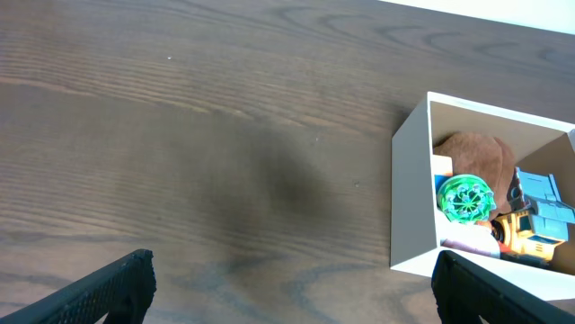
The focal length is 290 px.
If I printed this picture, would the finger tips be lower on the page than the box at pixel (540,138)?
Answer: Yes
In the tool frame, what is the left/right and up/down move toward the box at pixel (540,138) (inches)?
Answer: 12.4 inches right / 2.4 inches down
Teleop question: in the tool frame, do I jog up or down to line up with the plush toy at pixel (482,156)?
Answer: Down
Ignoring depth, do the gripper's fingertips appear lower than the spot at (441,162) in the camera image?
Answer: Yes
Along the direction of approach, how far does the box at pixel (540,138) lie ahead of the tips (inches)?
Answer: About 10.6 inches
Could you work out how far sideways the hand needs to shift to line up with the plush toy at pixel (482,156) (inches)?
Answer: 8.5 inches right
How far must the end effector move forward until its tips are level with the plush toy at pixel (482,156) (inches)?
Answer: About 8.9 inches
